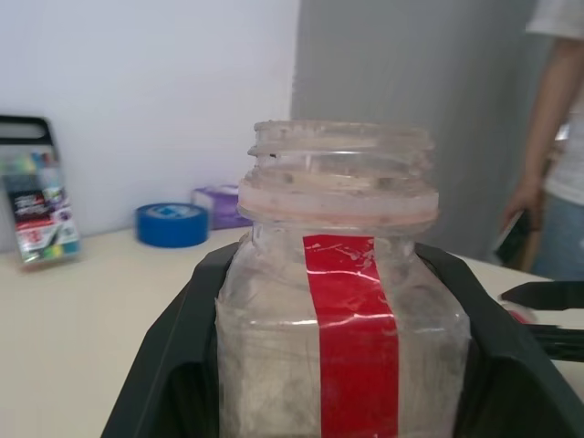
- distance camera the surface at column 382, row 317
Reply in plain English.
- The surface at column 382, row 317 sits about 6.0 centimetres away.
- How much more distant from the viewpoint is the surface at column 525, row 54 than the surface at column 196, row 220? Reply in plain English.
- The surface at column 525, row 54 is farther by 22.8 centimetres.
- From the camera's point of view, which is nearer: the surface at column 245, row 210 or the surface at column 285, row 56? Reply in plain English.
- The surface at column 245, row 210, it seems.
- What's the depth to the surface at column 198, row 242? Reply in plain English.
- Around 61.4 centimetres.
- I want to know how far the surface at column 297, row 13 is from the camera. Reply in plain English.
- Maybe 88.7 centimetres.
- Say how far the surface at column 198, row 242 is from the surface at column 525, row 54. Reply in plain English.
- About 85.7 centimetres apart.
